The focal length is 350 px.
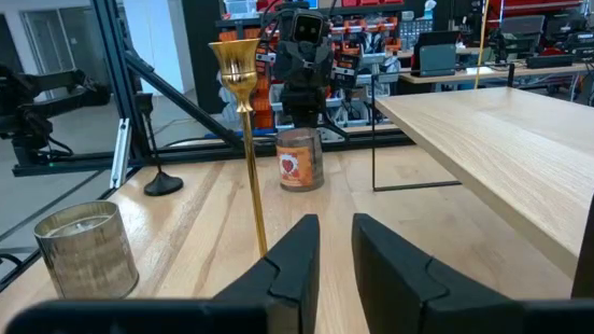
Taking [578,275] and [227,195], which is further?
[227,195]

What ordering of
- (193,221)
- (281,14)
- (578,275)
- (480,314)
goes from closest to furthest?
(480,314), (578,275), (193,221), (281,14)

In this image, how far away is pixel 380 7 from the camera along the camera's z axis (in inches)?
85.83

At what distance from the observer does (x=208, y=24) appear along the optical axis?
3.731 meters

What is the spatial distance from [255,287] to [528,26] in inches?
165.06

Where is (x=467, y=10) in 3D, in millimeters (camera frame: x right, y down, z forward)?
(1868, -1716, 3770)

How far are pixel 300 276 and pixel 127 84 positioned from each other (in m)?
0.744

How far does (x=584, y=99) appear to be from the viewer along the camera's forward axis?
2.525 m

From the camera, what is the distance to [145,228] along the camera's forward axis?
0.504 m

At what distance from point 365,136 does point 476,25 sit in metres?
3.717

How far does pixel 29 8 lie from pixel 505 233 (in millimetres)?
5153

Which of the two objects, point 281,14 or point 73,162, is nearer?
point 281,14

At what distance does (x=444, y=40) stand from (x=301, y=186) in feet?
6.530

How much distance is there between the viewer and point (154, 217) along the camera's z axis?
538 millimetres

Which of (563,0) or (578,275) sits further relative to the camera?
(563,0)

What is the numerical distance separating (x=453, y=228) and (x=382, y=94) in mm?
1972

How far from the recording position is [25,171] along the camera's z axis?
77.4 cm

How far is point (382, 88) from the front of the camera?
7.424 feet

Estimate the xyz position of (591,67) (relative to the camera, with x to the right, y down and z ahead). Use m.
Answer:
(1.884, -0.638, 2.189)

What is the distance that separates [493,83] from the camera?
90.78 inches

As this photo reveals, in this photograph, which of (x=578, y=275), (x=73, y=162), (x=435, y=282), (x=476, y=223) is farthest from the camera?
(x=73, y=162)

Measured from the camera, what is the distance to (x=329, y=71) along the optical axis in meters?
0.561

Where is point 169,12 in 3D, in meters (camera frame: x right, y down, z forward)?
(-1.534, -1.857, 4.185)
